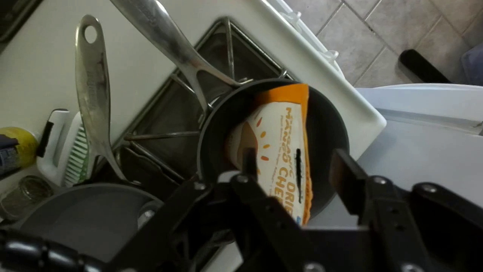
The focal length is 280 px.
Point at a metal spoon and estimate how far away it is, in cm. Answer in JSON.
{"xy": [91, 61], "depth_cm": 25.1}
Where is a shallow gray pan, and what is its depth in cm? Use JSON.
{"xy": [84, 218], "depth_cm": 34.6}
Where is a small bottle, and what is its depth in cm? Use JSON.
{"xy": [19, 144], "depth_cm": 31.8}
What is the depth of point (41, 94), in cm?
35.0
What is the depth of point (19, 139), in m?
0.33
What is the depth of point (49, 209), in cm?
31.2
